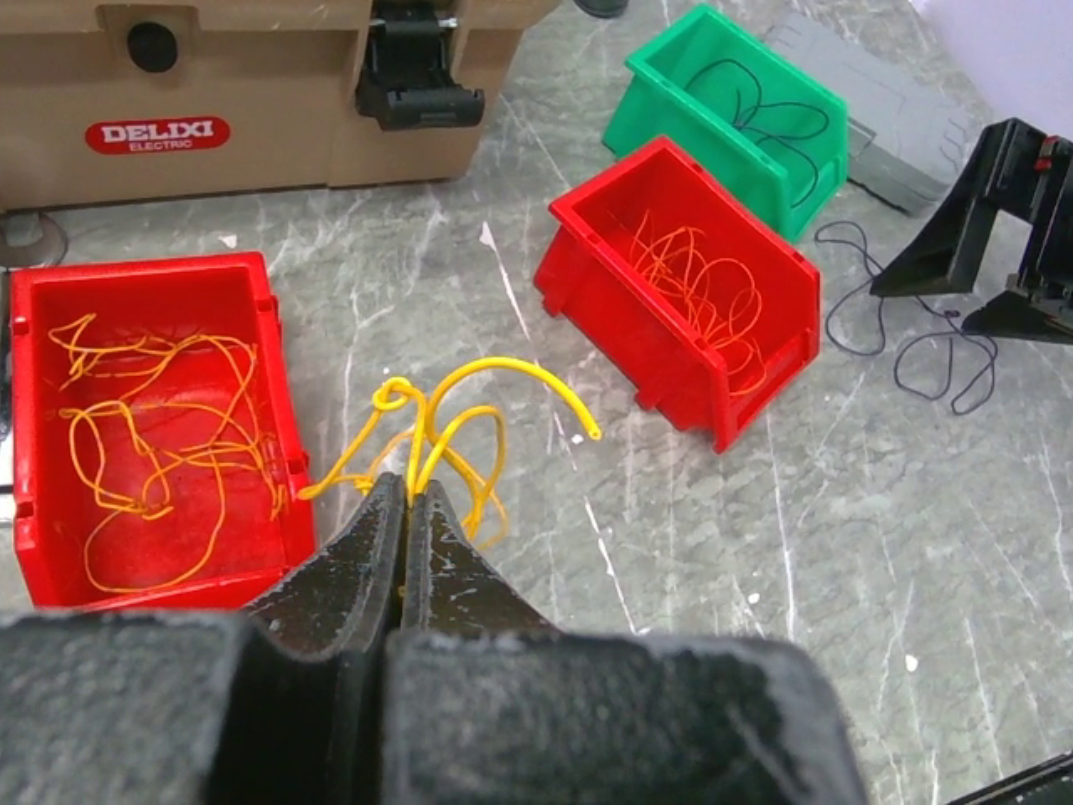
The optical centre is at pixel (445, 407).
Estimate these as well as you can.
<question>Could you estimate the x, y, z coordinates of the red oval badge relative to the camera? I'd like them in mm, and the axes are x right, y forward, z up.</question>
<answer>(-160, 416, 157)</answer>
